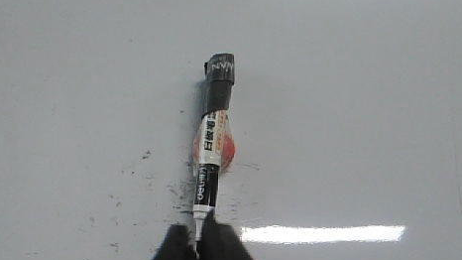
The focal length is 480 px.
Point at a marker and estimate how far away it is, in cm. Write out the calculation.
Location: (214, 148)
Edges: (213, 210), (215, 55)
Size in the image = sqrt((215 - 213)^2 + (210 - 55)^2) = 155 px
Real size ≈ 10.6 cm
Distance from the camera = focal length * real size / size in the image = 480 * 10.6 / 155 = 32.8 cm
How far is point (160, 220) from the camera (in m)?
0.340
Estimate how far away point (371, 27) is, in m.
0.369
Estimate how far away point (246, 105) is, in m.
0.358
